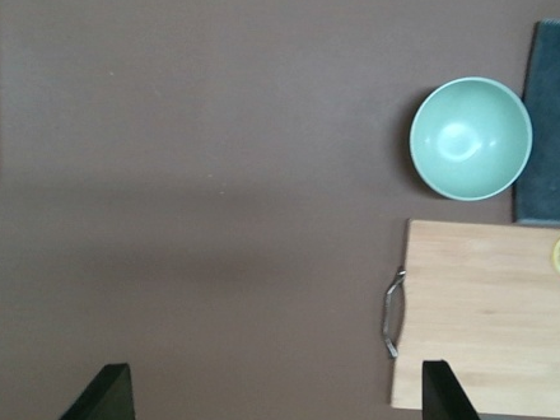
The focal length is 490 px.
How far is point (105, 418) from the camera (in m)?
0.128
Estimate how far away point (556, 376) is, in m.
0.604
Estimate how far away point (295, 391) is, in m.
0.610
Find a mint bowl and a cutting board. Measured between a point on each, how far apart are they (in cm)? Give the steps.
Mint bowl: pixel (470, 131), depth ≈ 57.1 cm
Cutting board: pixel (490, 309), depth ≈ 59.4 cm
Offset in the image plane ≈ 21.5 cm
Depth offset = 59.4 − 57.1 = 2.3 cm
Straight-line distance = √(offset in the image plane² + depth offset²) = √(21.5² + 2.3²) = 21.6 cm
